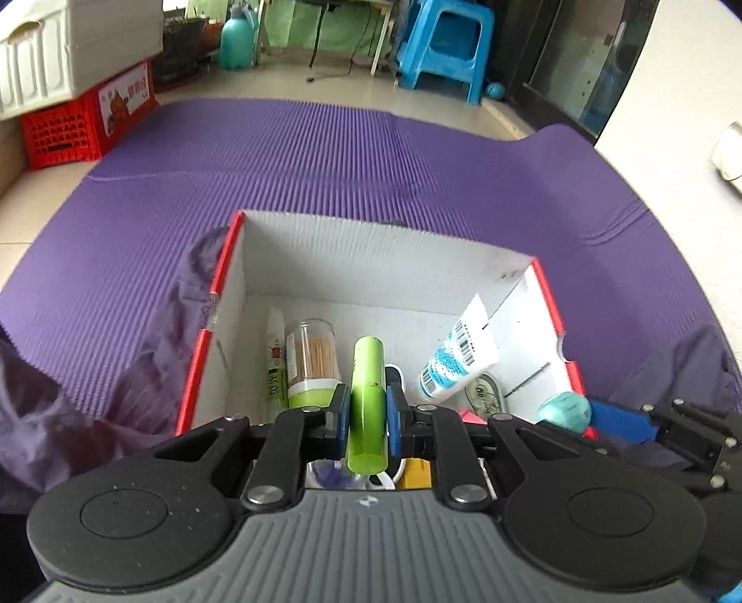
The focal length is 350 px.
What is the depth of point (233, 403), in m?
0.278
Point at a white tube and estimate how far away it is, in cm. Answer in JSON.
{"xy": [456, 356], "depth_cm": 25.7}
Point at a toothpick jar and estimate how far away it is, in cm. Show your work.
Location: (312, 356)
Endpoints: (286, 364), (337, 361)
Size in pixels = sqrt((337 - 286)^2 + (364 - 361)^2) = 51 px
Physical size ≈ 4.3 cm
Distance = focal length * physical size / size in pixels = 350 * 4.3 / 51 = 29.5 cm
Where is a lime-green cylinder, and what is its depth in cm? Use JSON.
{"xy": [368, 403], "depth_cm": 13.1}
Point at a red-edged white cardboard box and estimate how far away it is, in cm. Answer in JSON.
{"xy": [380, 240], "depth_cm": 30.1}
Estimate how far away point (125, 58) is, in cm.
48.2
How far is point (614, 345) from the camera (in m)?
0.443
